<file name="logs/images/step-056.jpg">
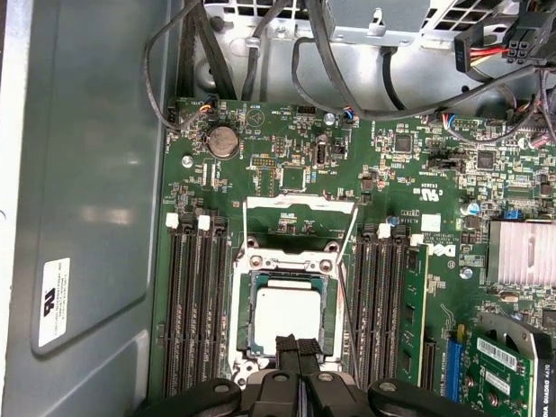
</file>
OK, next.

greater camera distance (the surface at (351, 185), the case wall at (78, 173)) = surface at (351, 185)
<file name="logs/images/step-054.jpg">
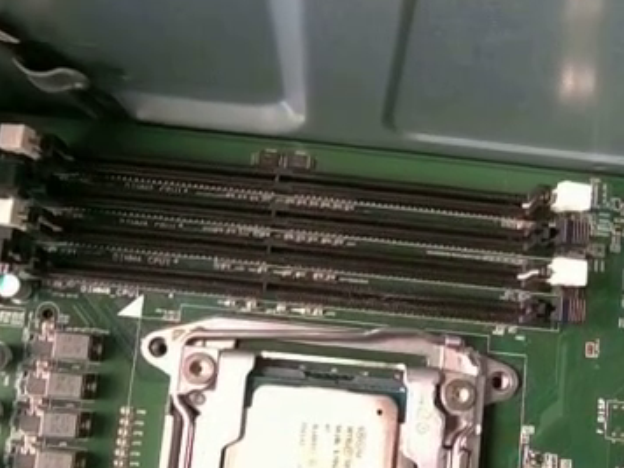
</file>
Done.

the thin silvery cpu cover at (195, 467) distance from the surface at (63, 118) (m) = 0.107
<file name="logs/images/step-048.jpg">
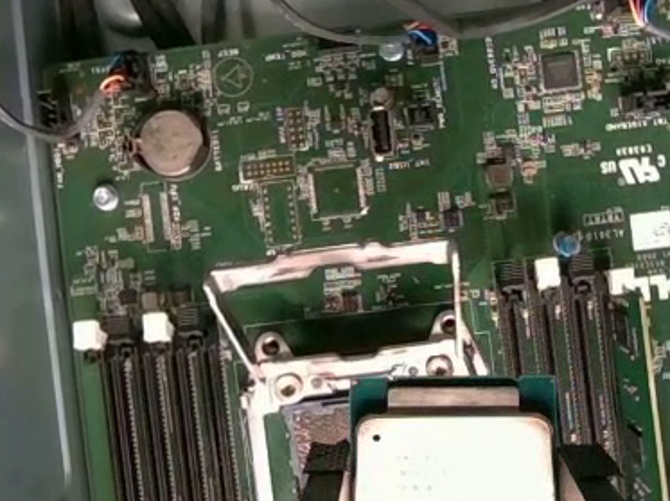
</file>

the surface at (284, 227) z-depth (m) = 0.226
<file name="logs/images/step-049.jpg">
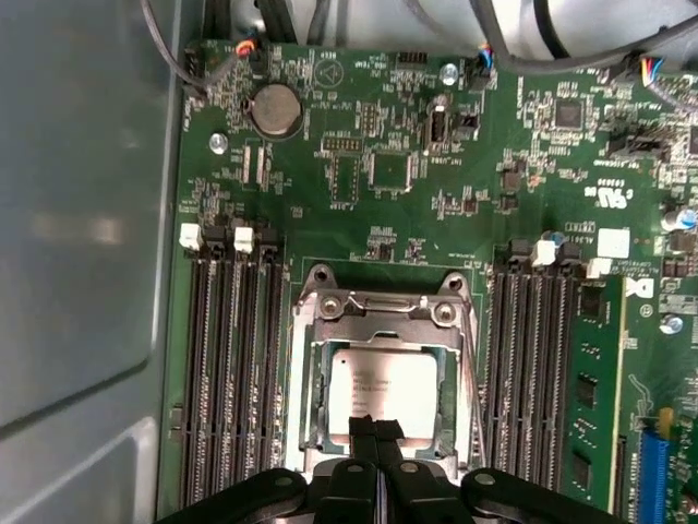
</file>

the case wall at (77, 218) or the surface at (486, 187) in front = case wall at (77, 218)
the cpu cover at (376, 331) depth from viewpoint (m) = 0.173
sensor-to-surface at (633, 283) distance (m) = 0.180
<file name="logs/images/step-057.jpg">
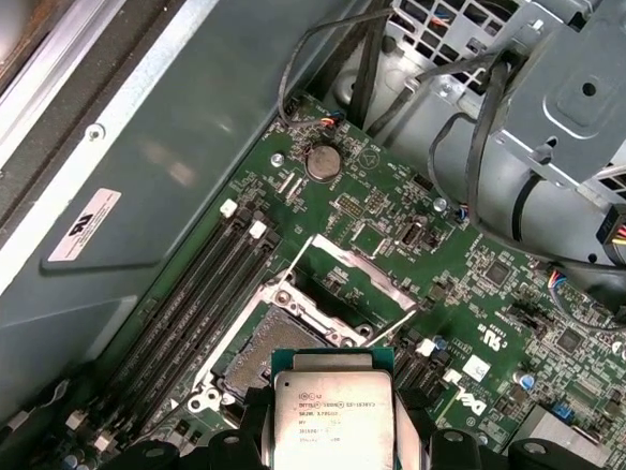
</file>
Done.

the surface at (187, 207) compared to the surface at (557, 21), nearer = surface at (557, 21)
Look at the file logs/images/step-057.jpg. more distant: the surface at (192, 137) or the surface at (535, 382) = surface at (535, 382)
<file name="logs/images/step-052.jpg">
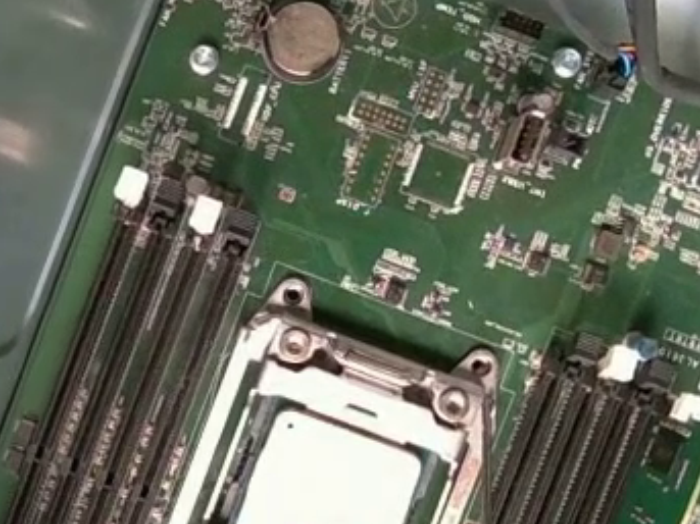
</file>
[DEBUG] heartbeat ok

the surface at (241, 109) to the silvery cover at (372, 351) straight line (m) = 0.076
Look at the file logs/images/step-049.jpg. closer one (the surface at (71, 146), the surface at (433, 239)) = surface at (71, 146)
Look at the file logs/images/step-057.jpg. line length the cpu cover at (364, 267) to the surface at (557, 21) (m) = 0.151
